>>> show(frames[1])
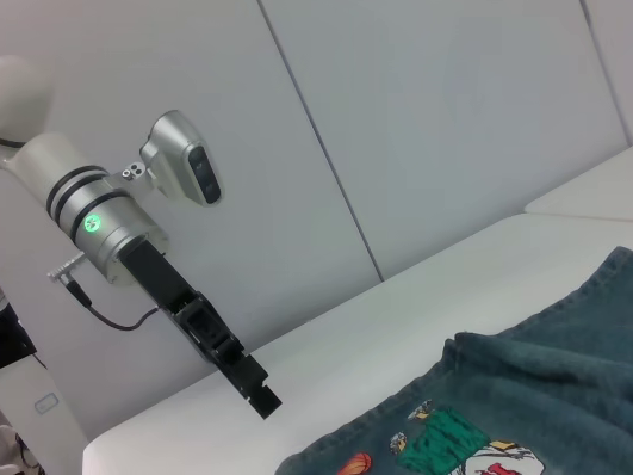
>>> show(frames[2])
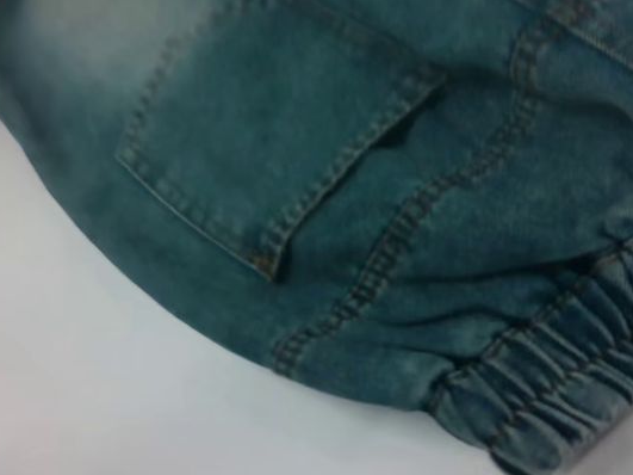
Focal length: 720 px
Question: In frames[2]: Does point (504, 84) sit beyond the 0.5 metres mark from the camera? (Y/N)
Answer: N

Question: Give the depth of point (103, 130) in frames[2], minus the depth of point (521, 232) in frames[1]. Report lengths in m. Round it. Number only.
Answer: -0.50

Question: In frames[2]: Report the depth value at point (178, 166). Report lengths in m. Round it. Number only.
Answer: 0.32

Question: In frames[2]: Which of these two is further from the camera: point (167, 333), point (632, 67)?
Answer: point (167, 333)

